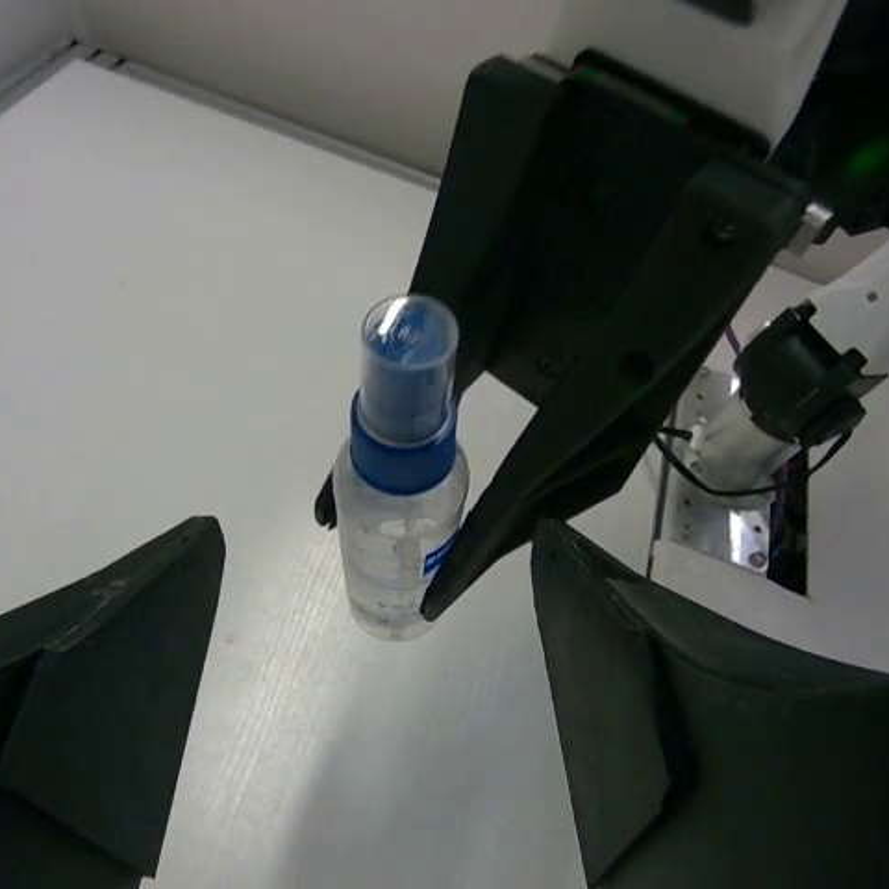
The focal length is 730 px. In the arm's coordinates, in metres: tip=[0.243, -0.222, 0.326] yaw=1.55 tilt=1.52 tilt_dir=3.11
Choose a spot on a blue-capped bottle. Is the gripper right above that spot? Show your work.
Blue-capped bottle: at (402, 473)
Spot straight below the gripper: (297, 820)
Error right in the picture: about 0.005 m
Error up in the picture: about 0.012 m
Picture right, in the arm's axes = (cos(yaw), sin(yaw)) = (cos(1.55), sin(1.55)) = (0.021, 1.000)
Picture up, in the arm's axes = (-sin(yaw), cos(yaw)) = (-1.000, 0.021)
Move = error right * picture right + error up * picture up = 0.005 * (0.021, 1.000) + 0.012 * (-1.000, 0.021) = (-0.012, 0.005) m
New position = tip + move = (0.243, -0.222) + (-0.012, 0.005) = (0.231, -0.217) m
Length of the move = sqrt((-0.012)^2 + 0.005^2) = 0.013 m
Lined up (within 0.02 m)? 0.013 < 0.02, so yes
